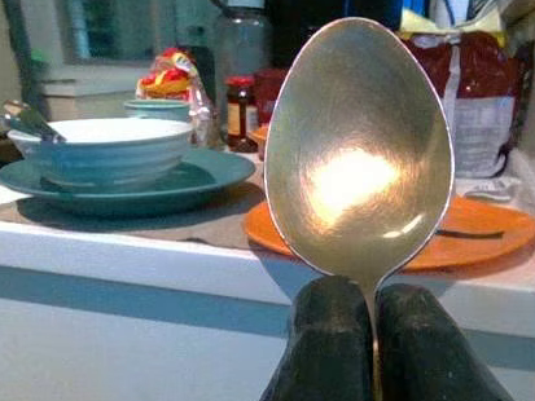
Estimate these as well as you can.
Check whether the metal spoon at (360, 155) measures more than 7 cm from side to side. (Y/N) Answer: N
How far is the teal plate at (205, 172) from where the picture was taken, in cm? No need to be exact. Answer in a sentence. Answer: The camera sees the teal plate at (205, 172) at a depth of 52 cm.
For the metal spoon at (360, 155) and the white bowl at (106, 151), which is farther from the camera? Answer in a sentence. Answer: Depth comparison of the metal spoon at (360, 155) and the white bowl at (106, 151): the farther is the white bowl.
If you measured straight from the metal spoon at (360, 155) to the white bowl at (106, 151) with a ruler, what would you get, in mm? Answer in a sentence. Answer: Going straight from the metal spoon at (360, 155) to the white bowl at (106, 151) covers 338 mm.
